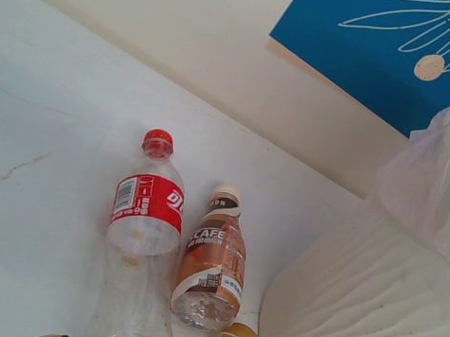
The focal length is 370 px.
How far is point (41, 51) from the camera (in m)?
0.408
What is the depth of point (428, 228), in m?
0.219
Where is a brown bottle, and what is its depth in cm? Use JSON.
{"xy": [207, 295], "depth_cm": 29.7}
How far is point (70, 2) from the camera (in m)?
0.457
